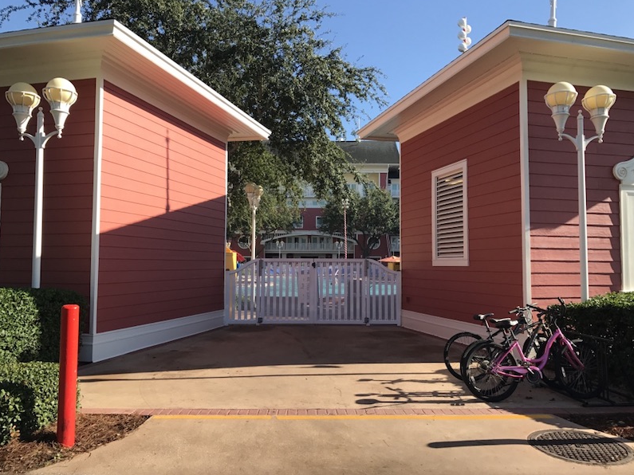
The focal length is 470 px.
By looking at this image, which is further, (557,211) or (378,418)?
(557,211)

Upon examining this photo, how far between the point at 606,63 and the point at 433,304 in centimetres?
490

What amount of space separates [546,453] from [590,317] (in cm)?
201

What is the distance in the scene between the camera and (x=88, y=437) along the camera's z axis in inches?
152

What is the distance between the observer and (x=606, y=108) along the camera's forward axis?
5.54 metres

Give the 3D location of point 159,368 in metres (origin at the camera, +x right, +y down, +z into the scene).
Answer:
(-2.15, 1.79, 6.37)

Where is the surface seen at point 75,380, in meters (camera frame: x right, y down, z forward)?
(-1.92, 1.14, 3.70)

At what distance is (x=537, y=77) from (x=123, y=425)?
6.90m

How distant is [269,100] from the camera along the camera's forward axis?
13258 millimetres

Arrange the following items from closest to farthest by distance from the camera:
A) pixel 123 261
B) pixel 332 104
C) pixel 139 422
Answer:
pixel 139 422 → pixel 123 261 → pixel 332 104

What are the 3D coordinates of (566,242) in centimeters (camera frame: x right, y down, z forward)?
(362, 7, 676)

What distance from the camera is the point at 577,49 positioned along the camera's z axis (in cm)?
656

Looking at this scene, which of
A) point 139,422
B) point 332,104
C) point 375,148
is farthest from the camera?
point 375,148

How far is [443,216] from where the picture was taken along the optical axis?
8.88 metres

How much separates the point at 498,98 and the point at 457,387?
452 centimetres

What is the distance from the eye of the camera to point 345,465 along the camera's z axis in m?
3.43

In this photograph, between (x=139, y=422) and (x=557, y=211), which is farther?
(x=557, y=211)

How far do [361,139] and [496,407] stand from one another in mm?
7484

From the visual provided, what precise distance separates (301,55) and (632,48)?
862cm

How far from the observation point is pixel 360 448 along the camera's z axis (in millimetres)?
3732

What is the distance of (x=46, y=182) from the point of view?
703 cm

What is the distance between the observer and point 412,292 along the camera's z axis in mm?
9973

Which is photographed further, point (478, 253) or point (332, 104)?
point (332, 104)
